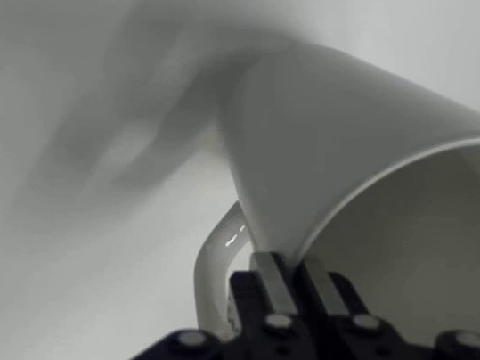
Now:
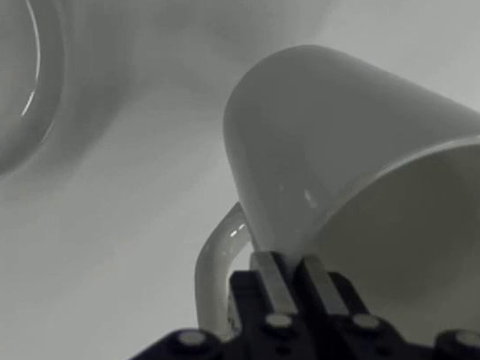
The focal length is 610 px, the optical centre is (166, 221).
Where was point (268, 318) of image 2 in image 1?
on the gripper
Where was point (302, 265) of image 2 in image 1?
on the gripper
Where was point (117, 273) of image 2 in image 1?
out of view
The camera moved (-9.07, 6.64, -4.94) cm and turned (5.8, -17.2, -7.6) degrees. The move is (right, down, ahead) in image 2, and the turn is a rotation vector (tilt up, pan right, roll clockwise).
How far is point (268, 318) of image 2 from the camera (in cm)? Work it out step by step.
Same point in image 1: it moves with the camera, so can't triangulate
Depth by eye ≈ 12.1 cm
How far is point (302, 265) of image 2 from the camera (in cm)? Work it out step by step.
Same point in image 1: it moves with the camera, so can't triangulate
Depth by eye ≈ 15.7 cm
